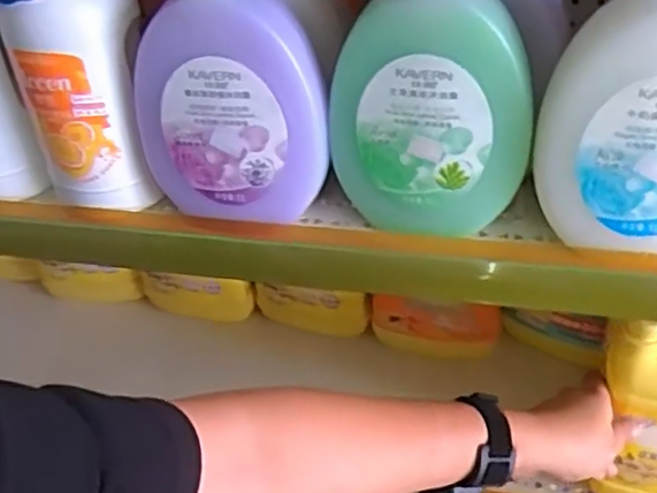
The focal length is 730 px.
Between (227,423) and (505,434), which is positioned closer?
(227,423)

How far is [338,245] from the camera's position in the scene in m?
0.536

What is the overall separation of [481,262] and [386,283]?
69 mm

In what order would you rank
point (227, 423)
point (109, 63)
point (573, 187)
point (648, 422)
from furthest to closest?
point (648, 422)
point (109, 63)
point (573, 187)
point (227, 423)

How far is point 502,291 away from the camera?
0.511 m

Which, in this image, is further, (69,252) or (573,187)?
(69,252)

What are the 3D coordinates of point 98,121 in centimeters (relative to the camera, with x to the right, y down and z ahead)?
(-16.7, -9.0, 52.8)

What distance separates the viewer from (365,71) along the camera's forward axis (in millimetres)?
489

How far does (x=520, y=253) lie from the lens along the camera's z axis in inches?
20.23

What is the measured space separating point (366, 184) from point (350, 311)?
1.155 ft

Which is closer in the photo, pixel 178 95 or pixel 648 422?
pixel 178 95

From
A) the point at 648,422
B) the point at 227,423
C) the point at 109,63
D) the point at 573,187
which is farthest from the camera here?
the point at 648,422

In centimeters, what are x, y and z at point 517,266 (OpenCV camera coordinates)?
(13.0, 1.4, 50.7)

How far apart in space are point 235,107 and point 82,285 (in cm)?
54.2

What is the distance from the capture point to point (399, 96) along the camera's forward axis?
1.574 ft

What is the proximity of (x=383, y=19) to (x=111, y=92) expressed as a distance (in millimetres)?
215

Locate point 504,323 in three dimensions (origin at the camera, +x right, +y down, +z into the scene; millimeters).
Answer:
(201, 87, 840)

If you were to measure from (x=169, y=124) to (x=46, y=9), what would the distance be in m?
0.111

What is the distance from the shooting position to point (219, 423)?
41.0 centimetres

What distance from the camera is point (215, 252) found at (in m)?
0.553

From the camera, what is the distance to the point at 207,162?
524mm

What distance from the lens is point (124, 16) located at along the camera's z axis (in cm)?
51.2

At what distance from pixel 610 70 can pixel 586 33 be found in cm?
3.1
